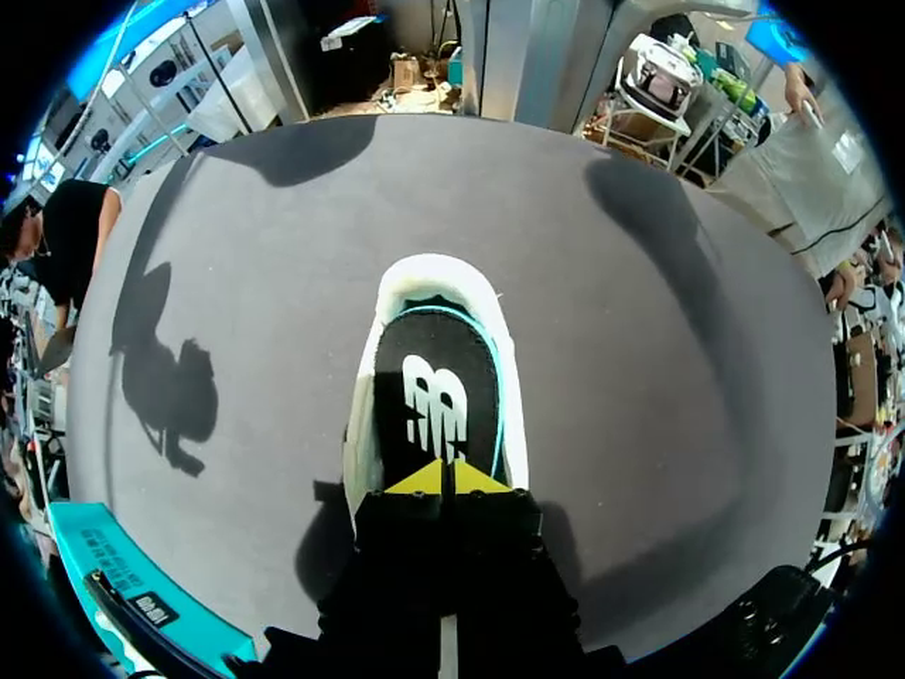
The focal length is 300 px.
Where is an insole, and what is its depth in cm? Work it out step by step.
Location: (434, 364)
Opposite edges: (376, 399), (499, 385)
Apparent span = √((499 − 376)² + (399 − 385)²) = 124 px
Physical span ≈ 5.4 cm
Distance = focal length × physical span ÷ apparent span = 300 × 5.4 ÷ 124 = 13.1 cm
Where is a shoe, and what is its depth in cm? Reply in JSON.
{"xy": [439, 395], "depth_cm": 12.7}
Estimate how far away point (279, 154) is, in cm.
28.3
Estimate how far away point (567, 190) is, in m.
0.259
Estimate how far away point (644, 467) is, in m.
0.194
